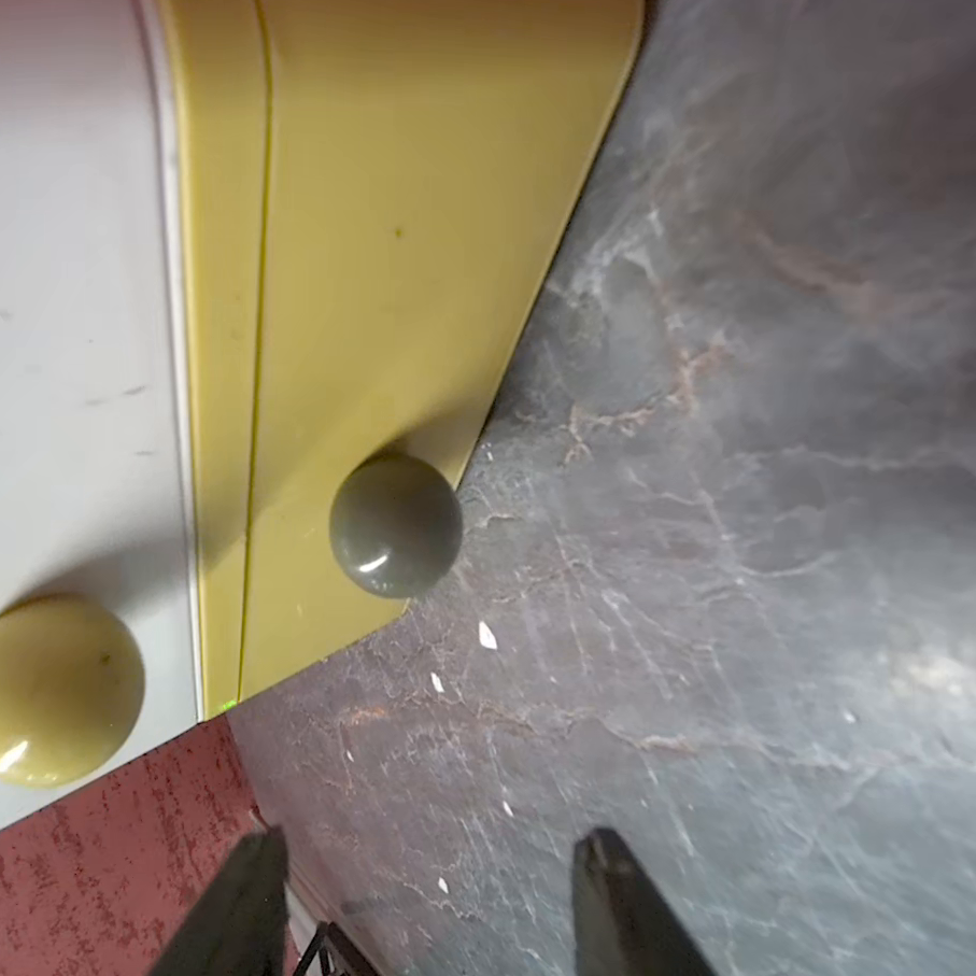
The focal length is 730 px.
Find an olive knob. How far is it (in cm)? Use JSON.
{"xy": [396, 526], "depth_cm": 14.5}
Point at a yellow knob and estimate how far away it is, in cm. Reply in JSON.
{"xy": [52, 691], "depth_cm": 11.2}
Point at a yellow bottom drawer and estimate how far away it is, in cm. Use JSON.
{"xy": [401, 167], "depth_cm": 9.7}
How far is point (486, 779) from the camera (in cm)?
24.1
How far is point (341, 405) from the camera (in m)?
0.129
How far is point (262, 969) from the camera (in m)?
0.086
